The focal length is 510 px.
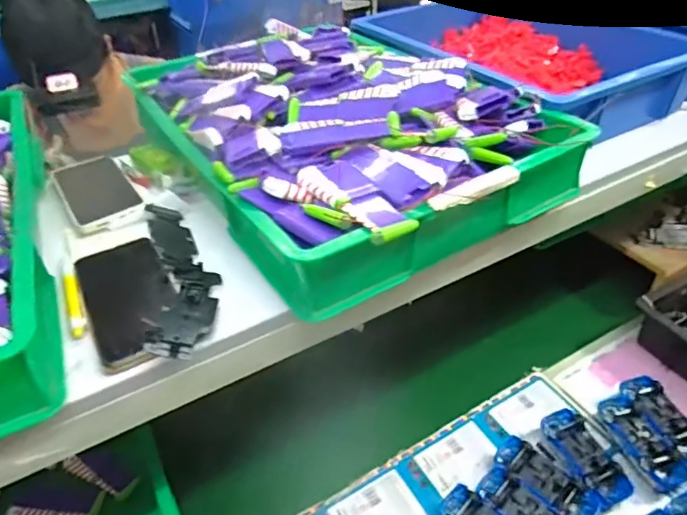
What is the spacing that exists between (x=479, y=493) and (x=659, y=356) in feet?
1.288

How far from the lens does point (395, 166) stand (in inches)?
18.43

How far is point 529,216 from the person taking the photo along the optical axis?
0.533 meters

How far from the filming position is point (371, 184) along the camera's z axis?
0.450 metres

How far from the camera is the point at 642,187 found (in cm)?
65.5

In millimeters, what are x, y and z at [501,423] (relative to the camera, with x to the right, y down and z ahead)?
(233, 245, 755)

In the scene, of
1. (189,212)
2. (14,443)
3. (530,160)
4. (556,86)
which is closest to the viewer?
(14,443)

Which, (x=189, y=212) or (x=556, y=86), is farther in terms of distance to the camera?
(x=556, y=86)

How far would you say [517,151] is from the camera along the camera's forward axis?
1.736ft

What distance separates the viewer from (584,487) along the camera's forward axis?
649 mm

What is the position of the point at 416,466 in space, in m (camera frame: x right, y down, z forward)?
(0.100, 0.288, 0.705)

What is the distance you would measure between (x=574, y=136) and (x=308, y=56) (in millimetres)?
337

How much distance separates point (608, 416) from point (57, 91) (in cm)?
103.3

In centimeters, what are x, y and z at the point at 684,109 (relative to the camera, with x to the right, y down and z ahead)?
(49.3, -21.3, 73.8)

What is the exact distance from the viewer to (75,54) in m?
0.893

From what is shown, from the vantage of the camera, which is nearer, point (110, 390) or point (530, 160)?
point (110, 390)

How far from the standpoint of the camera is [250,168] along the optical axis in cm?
48.4

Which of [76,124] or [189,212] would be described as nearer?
[189,212]

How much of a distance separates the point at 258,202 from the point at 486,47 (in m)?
0.625

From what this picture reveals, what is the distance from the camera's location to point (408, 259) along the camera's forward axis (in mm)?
465

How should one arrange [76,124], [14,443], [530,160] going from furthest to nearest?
[76,124]
[530,160]
[14,443]

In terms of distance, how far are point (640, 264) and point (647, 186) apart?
10.83 inches

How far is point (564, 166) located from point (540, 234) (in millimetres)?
94
